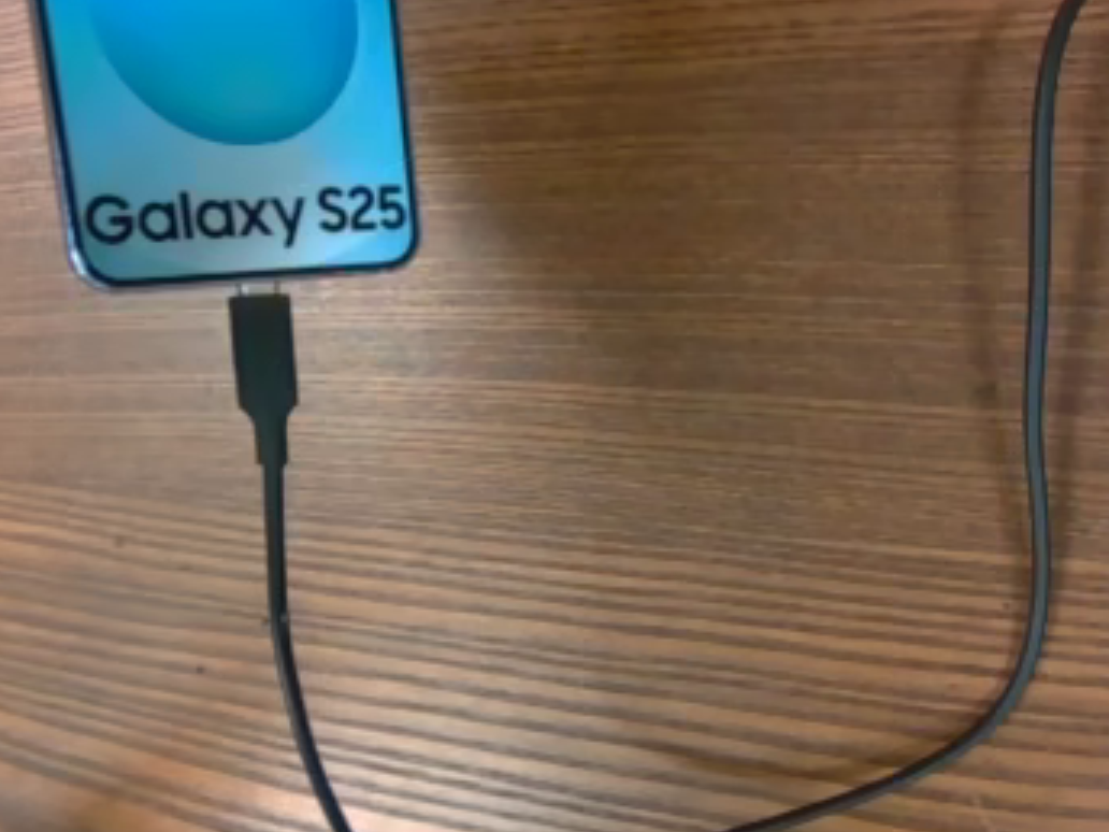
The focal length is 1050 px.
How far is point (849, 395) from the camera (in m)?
0.261
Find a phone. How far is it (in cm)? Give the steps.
Location: (217, 49)
Endpoints: (53, 124), (403, 93)
Size in pixels = √((403 - 53)² + (124 - 93)²) = 351 px
Actual size ≈ 6.7 cm
Distance = focal length × actual size / size in pixels = 1050 × 6.7 / 351 = 20.0 cm
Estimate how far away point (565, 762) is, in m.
0.311
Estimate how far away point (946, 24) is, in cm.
23.8
